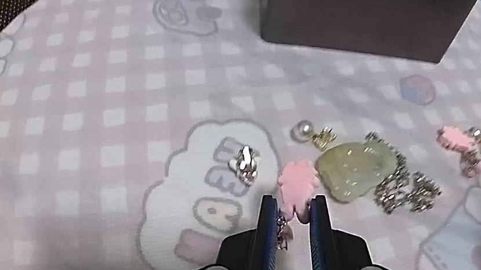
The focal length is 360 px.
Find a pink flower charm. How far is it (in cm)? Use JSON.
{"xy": [297, 184], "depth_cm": 16.7}
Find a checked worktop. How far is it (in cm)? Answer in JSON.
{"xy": [89, 104], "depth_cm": 17.6}
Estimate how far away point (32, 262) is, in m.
0.119
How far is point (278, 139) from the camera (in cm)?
19.0
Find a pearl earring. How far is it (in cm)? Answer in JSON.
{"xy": [302, 130], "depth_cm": 19.6}
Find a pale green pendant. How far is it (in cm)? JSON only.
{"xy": [353, 170], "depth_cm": 18.0}
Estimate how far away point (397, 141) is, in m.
0.206
